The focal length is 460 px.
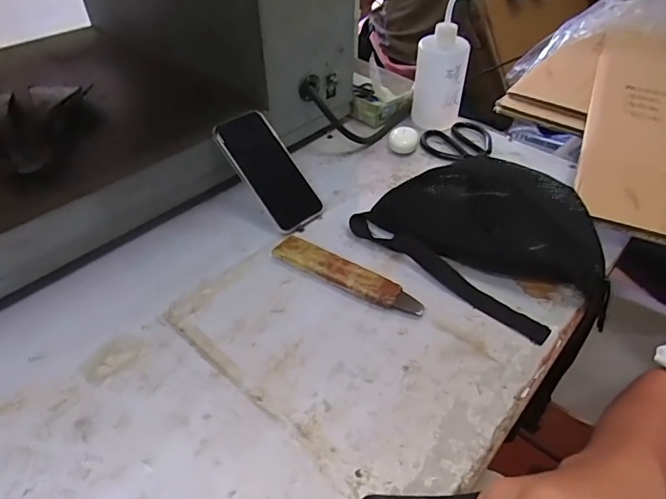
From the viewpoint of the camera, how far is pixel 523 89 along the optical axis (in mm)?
755

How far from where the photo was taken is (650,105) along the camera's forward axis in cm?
69.2

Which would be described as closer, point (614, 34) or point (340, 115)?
point (340, 115)

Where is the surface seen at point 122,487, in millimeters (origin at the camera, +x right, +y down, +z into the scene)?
(-168, 190, 374)

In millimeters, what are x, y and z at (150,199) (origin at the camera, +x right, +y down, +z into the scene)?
(-219, -60, 560)

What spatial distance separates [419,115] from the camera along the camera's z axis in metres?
0.753

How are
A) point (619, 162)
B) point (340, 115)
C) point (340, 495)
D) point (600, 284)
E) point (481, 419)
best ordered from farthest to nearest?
point (340, 115), point (619, 162), point (600, 284), point (481, 419), point (340, 495)

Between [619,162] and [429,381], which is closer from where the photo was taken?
[429,381]

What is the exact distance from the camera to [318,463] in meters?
0.385

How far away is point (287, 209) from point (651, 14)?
83.7cm

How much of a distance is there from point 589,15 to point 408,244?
0.720m

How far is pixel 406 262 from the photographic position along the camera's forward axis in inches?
21.30

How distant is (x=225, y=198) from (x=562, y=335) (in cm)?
43.6

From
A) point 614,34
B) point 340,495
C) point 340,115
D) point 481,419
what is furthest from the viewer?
point 614,34

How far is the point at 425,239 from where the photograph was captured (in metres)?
0.549

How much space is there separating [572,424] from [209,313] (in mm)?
533

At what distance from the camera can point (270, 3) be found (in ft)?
1.905

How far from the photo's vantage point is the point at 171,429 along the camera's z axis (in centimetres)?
40.8

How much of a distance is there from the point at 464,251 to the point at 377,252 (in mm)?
104

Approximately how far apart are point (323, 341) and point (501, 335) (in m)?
0.182

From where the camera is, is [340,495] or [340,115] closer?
[340,495]

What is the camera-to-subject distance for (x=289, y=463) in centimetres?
38.5

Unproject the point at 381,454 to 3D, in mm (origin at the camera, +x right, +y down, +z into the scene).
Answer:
(41, 173, 389)
